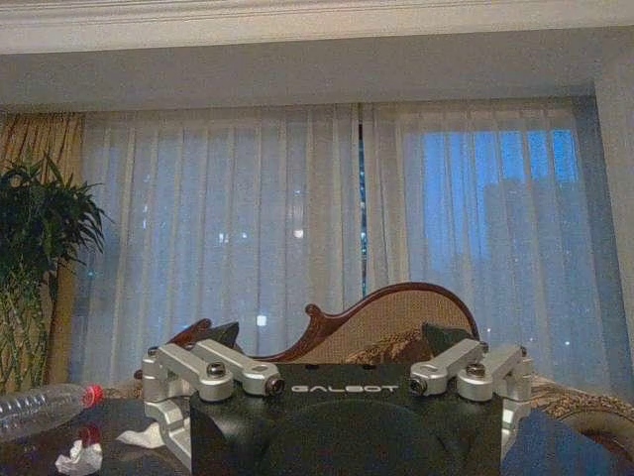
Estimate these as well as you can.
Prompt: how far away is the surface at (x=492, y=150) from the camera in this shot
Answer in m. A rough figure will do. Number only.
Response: 2.7

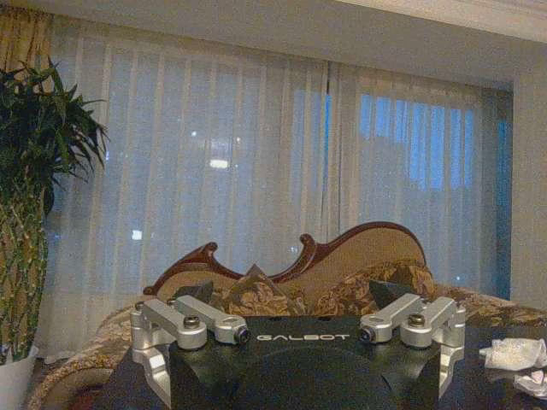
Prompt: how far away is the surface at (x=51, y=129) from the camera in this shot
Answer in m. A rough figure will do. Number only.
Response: 1.6

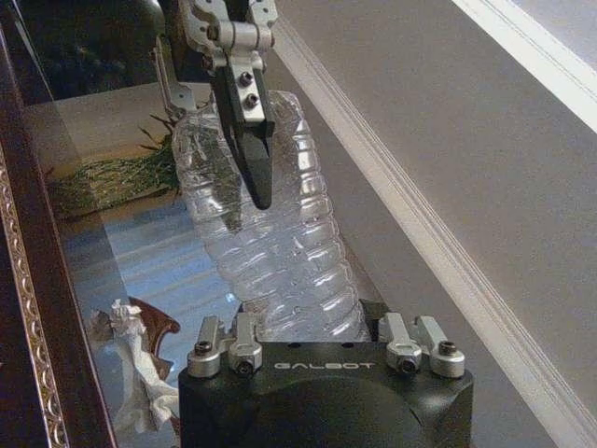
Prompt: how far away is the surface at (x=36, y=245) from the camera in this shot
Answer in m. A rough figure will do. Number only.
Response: 0.3

